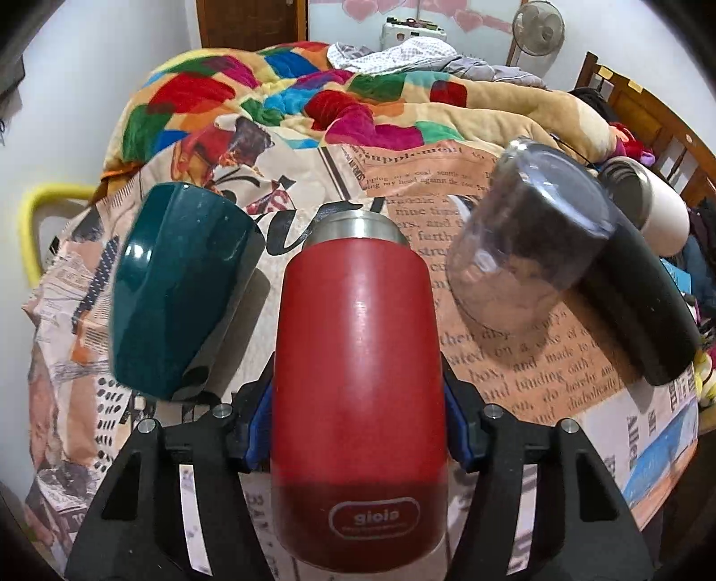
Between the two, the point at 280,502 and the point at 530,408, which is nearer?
the point at 280,502

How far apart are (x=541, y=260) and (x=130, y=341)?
0.167 meters

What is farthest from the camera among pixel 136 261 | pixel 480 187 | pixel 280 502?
pixel 480 187

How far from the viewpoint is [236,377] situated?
126 mm

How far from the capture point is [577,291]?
152mm

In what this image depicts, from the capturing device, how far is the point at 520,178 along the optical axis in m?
0.088

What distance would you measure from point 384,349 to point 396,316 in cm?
1.1

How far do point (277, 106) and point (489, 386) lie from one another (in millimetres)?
601

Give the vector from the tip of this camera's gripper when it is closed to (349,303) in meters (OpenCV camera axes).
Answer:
(-0.003, -0.030, -0.050)

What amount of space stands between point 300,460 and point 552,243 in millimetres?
114

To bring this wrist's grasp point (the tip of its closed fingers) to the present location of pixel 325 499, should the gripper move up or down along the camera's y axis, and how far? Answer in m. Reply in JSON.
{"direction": "down", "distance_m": 0.020}

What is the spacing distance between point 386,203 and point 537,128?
48.2 centimetres

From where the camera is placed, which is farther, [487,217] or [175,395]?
[487,217]

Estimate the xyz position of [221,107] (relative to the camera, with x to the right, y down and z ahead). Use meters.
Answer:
(-0.235, -0.309, 0.353)

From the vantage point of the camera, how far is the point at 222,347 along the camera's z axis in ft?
0.436

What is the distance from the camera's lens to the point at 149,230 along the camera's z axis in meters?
0.085

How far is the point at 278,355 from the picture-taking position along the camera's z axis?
0.087 meters

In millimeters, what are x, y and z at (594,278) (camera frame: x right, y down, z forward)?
(149, -6, 127)

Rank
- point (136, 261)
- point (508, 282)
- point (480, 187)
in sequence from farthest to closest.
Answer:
point (480, 187), point (508, 282), point (136, 261)

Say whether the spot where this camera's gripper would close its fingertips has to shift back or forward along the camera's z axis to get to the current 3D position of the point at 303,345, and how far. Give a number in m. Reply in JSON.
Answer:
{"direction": "back", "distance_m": 0.051}

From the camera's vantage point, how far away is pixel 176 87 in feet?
1.074

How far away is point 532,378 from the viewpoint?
125mm

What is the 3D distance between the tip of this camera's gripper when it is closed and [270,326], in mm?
49

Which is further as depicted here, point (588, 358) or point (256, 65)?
point (256, 65)

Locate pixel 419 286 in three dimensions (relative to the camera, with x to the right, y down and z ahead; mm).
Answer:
(21, -1, 93)

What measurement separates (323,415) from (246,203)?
0.246 metres

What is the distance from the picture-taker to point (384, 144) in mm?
368
